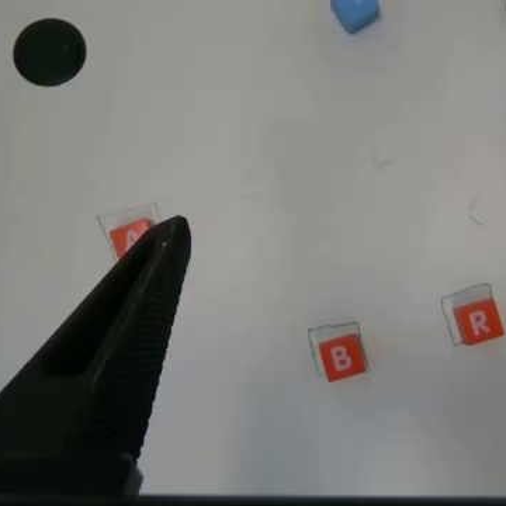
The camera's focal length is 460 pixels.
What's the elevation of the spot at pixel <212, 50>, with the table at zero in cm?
0.0
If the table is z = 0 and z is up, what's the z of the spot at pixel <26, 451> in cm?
29.4
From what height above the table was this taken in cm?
36.0
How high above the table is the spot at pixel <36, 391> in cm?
28.5
